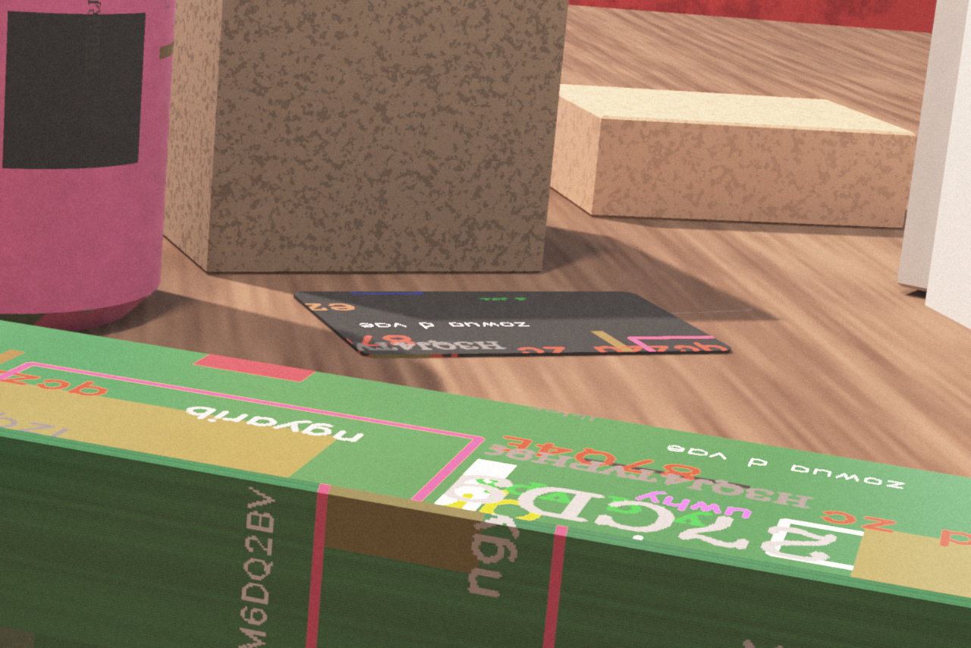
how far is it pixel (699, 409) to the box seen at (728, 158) 8.2 inches
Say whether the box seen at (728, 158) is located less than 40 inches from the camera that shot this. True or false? true
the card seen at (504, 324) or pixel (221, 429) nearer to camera pixel (221, 429)
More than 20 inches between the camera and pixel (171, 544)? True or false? false
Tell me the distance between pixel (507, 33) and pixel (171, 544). 10.9 inches
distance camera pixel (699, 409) 16.1 inches
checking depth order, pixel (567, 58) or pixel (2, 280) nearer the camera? pixel (2, 280)
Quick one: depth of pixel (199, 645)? 9.5 inches
